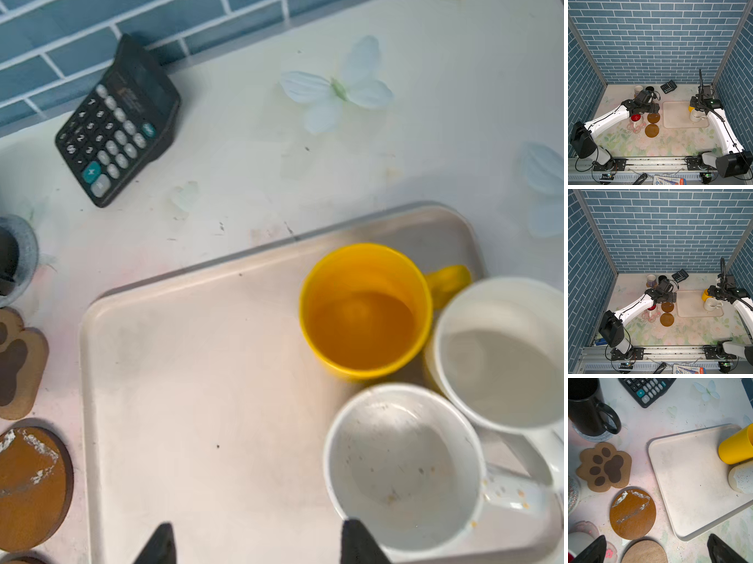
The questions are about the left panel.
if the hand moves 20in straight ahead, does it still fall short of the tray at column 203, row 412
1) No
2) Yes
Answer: 1
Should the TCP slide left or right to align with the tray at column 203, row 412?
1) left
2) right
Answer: 1
